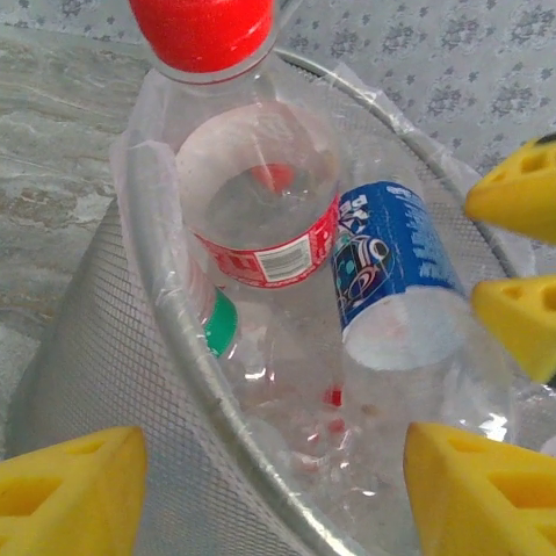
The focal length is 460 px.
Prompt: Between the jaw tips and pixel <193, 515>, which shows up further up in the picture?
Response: The jaw tips

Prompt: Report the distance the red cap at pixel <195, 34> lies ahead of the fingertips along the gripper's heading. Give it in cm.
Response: 3.2

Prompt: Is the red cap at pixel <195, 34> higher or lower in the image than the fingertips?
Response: Higher

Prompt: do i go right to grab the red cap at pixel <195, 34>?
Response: No

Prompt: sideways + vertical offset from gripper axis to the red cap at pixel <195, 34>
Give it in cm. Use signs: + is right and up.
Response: (-1.6, 7.7)

